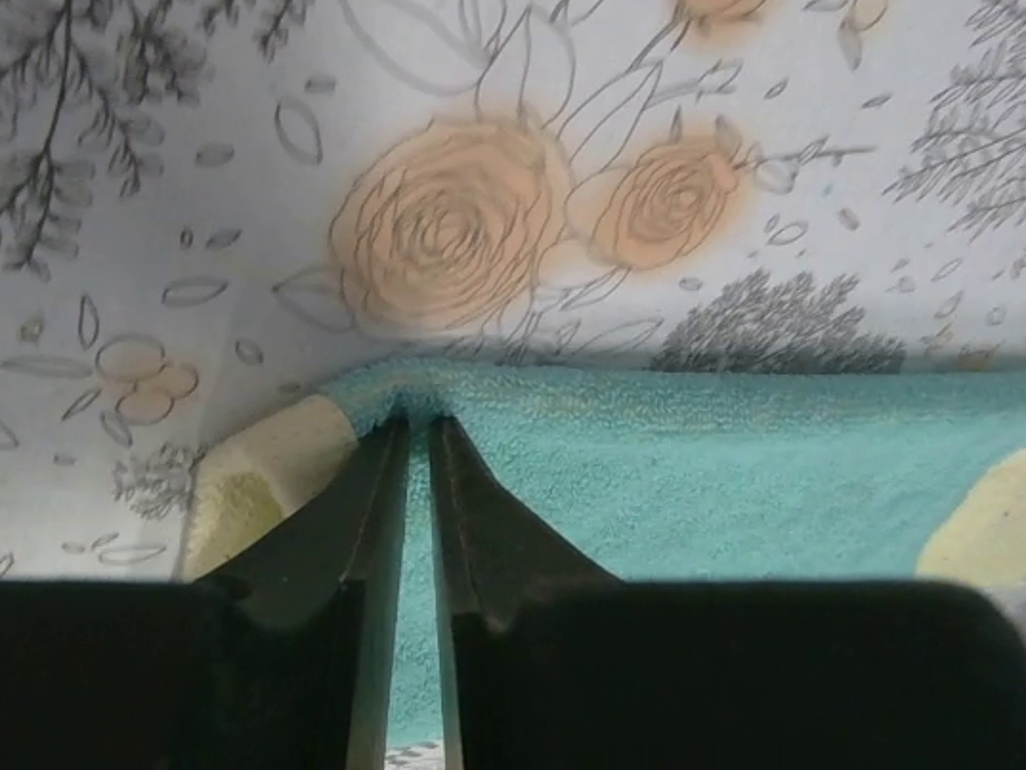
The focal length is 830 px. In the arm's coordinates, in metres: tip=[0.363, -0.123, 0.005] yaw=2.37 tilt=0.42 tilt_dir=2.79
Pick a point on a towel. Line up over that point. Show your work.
Towel: at (984, 478)
Where the gripper would land: (409, 417)
Error right in the picture ≈ 0.188 m
Error up in the picture ≈ -0.093 m
Picture right, in the arm's axes = (cos(yaw), sin(yaw)) = (cos(2.37), sin(2.37)) = (-0.717, 0.697)
Picture up, in the arm's axes = (-sin(yaw), cos(yaw)) = (-0.697, -0.717)
Move = error right × picture right + error up × picture up = 0.188 × (-0.717, 0.697) + (-0.093) × (-0.697, -0.717) = (-0.070, 0.198) m
New position = tip + move = (0.363, -0.123) + (-0.070, 0.198) = (0.293, 0.075) m
Length of the move = √((-0.070)² + 0.198²) = 0.210 m
Lined up to begin with (within 0.02 m)? 0.210 ≥ 0.02, so no
